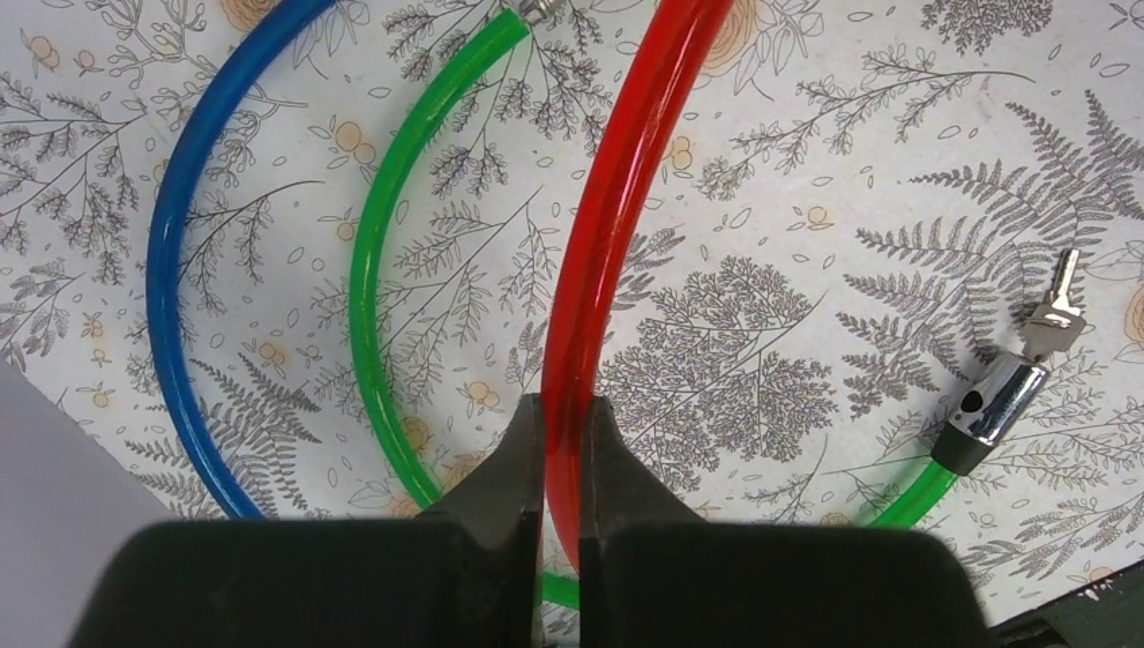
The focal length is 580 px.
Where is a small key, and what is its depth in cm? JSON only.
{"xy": [1054, 327], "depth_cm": 24.5}
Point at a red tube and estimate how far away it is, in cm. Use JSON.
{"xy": [582, 307], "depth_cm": 12.0}
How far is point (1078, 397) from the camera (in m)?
0.26
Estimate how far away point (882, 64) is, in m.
0.23
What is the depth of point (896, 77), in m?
0.23
